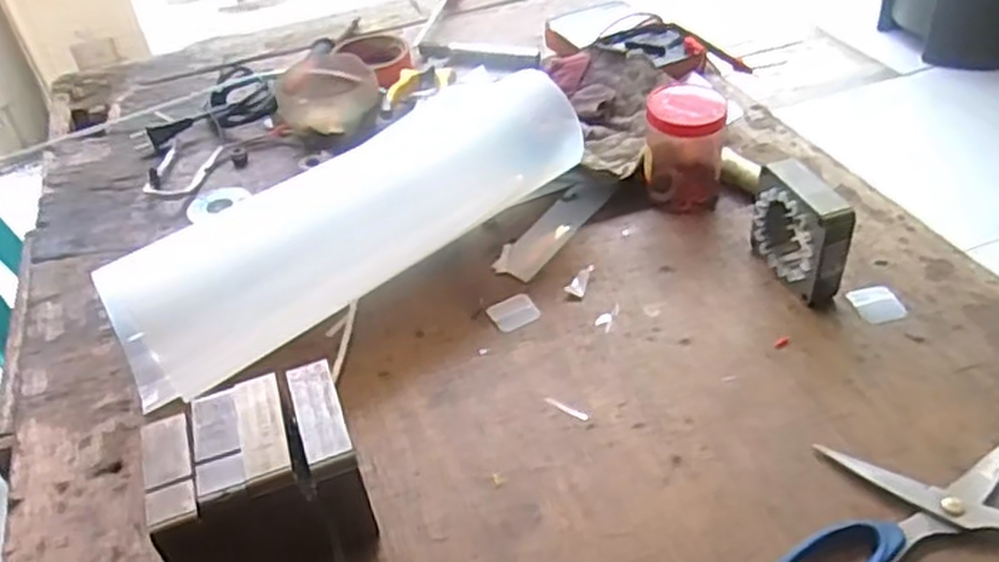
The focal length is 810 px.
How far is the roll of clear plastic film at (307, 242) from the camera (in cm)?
58.3
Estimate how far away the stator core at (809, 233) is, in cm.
54.4
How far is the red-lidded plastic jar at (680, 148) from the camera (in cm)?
62.7
